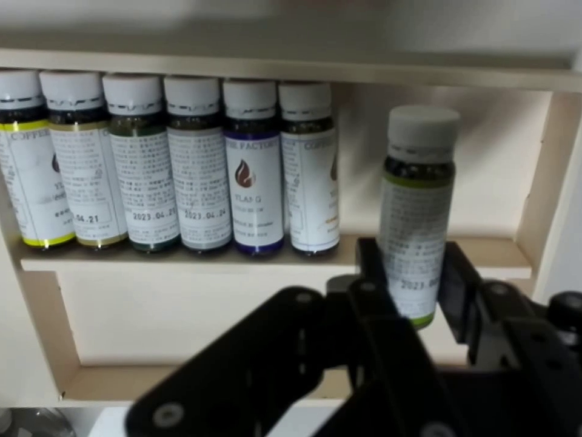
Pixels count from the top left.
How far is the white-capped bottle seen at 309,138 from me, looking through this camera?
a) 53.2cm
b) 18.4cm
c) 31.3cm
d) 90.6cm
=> b
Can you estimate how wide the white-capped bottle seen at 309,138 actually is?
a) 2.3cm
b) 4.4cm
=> a
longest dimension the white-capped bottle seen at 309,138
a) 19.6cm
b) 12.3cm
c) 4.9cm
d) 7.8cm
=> d
